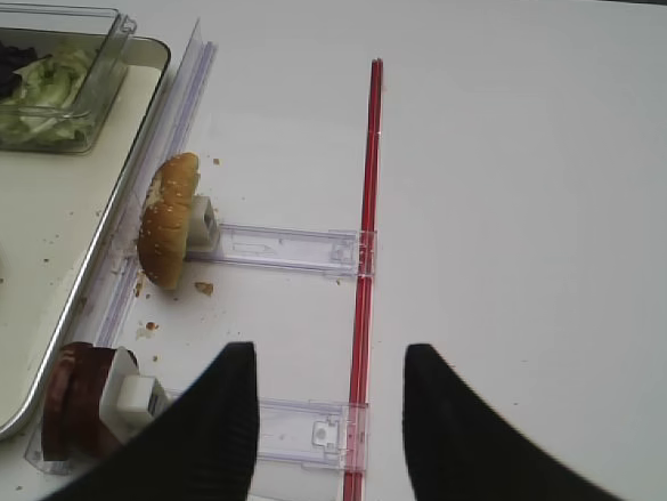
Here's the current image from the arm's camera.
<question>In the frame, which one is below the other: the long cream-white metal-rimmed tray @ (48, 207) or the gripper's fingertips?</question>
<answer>the gripper's fingertips</answer>
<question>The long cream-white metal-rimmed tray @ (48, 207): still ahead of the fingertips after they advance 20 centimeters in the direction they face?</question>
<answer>yes</answer>
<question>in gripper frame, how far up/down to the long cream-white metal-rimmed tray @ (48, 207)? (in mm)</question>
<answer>63 millimeters down</answer>
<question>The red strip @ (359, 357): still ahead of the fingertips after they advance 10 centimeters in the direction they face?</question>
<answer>yes</answer>
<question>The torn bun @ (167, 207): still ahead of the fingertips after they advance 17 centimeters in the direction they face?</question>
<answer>yes</answer>
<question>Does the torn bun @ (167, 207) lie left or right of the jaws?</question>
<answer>left</answer>
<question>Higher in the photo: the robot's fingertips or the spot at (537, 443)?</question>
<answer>the robot's fingertips</answer>
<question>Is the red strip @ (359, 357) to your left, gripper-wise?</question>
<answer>no</answer>
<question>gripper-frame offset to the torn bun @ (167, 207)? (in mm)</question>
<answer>97 millimeters left, 34 millimeters down, 217 millimeters forward</answer>
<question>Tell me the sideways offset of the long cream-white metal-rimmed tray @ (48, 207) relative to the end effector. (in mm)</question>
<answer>211 millimeters left</answer>
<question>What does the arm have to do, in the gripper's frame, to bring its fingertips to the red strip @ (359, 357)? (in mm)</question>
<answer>20 millimeters right, 134 millimeters down, 207 millimeters forward</answer>
